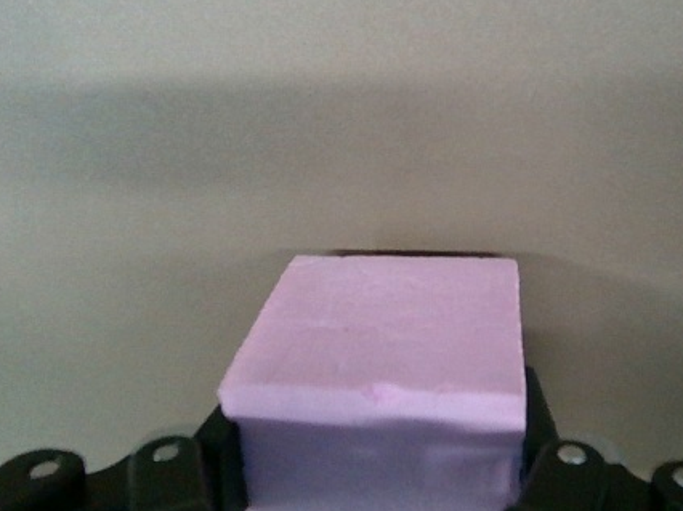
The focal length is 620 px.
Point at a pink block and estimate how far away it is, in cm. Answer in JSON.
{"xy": [372, 388], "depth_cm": 12.0}
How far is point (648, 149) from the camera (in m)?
0.164
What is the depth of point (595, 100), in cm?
16.2
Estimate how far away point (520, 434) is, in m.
0.118
